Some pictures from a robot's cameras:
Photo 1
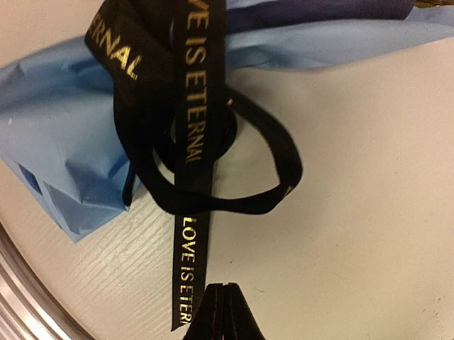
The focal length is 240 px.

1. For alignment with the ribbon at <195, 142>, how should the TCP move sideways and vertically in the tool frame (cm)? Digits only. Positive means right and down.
[-1.6, -4.3]
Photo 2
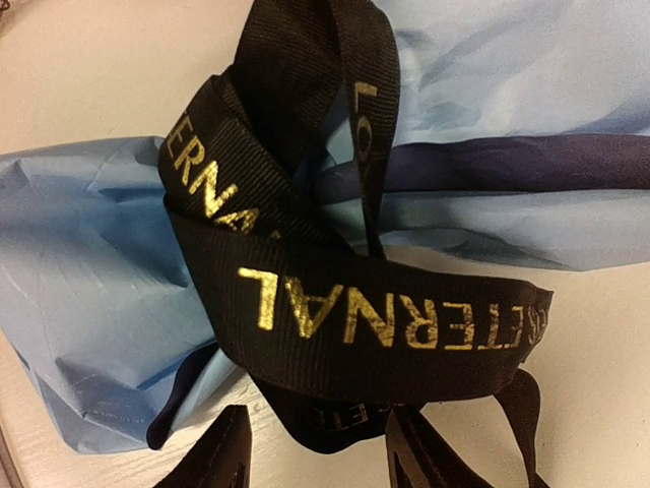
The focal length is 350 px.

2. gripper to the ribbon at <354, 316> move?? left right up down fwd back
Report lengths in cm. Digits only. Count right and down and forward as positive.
[0.4, -5.2, -1.6]
